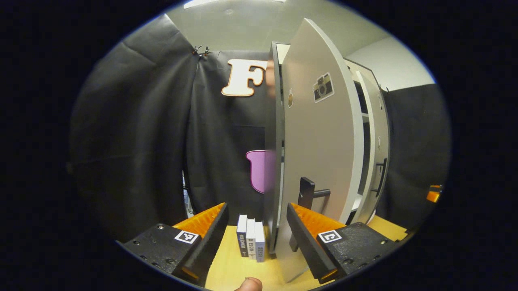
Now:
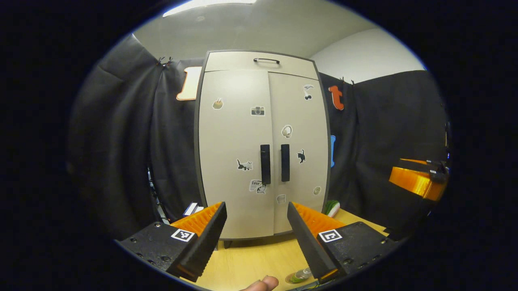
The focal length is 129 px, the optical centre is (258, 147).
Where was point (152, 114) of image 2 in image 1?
[190, 109]
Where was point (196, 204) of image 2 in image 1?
[245, 216]
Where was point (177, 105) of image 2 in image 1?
[221, 101]
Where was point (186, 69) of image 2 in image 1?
[230, 61]
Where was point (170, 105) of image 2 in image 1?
[210, 101]
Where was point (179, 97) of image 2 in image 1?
[224, 91]
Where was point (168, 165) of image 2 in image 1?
[208, 170]
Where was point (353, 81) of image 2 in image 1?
[387, 89]
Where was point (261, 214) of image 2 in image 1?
hidden
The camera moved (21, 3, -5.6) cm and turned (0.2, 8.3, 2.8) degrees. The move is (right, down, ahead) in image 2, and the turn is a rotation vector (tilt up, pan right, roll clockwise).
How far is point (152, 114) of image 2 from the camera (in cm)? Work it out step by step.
Same point in image 1: (190, 109)
Lens distortion: too large to triangulate
Depth by eye ≈ 58.0 cm
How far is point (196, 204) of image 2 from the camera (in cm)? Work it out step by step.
Same point in image 1: (245, 216)
Lens distortion: too large to triangulate
Depth by eye ≈ 55.8 cm
